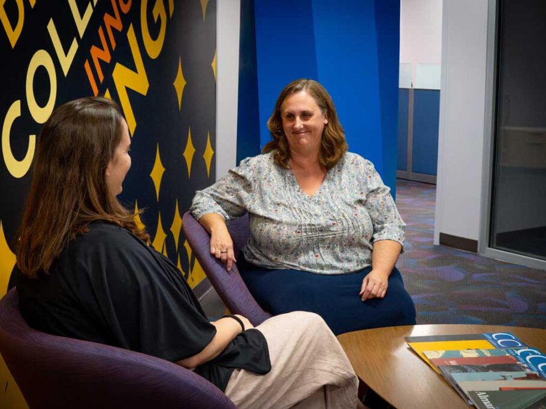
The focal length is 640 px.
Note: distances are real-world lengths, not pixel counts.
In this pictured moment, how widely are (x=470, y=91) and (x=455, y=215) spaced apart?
1.02 meters

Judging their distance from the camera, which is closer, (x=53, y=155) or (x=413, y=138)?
(x=53, y=155)

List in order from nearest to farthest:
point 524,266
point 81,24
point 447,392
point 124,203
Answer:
point 447,392, point 81,24, point 124,203, point 524,266

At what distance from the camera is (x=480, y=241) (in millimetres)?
5134

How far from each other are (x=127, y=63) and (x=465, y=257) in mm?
3347

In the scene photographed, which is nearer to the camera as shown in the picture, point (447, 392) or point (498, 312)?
point (447, 392)

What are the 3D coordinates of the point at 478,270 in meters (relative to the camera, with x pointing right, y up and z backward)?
(1.51, -0.49, -4.70)

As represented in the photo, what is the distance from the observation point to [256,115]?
3578mm

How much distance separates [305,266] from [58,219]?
1.29m

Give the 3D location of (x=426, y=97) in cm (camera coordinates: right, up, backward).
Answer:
(226, 158, -946)

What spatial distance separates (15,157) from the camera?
1857 mm

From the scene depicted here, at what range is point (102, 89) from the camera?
246 cm

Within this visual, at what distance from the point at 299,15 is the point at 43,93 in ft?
6.37

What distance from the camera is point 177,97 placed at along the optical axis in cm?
343

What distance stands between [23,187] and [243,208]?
1.00 meters

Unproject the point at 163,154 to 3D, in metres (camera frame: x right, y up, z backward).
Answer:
(-0.56, 0.25, -3.27)

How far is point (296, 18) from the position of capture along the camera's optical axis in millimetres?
3578

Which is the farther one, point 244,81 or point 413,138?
point 413,138

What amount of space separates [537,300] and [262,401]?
2.92 meters

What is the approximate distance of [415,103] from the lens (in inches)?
378

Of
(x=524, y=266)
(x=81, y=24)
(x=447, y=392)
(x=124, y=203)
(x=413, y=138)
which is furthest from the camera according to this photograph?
(x=413, y=138)

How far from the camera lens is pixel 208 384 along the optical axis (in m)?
1.32

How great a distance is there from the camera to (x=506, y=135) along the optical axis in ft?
16.4
